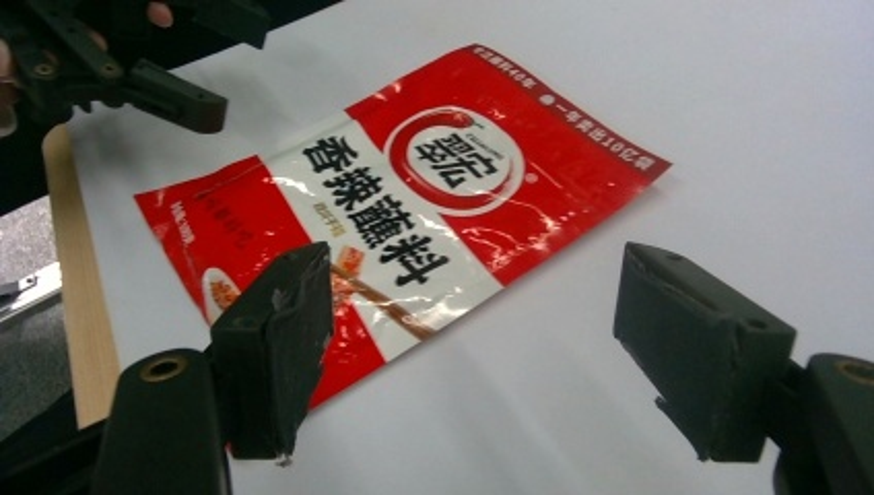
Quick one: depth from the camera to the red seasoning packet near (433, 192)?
223 mm
